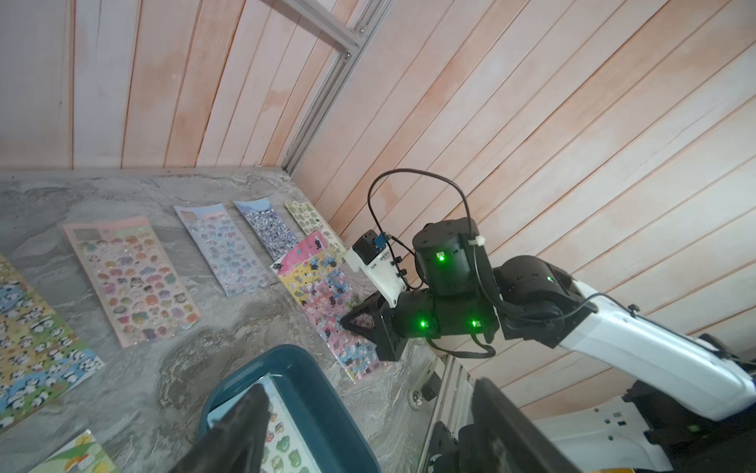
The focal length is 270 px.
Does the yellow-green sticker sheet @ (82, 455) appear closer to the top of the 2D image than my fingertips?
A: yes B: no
B
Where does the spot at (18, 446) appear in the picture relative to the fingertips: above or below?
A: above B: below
B
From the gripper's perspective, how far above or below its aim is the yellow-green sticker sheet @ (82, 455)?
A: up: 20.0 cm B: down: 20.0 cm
B
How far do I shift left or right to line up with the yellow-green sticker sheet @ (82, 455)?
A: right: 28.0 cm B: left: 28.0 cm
B
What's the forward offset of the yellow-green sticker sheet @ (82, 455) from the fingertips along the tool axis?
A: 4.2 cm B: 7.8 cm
B
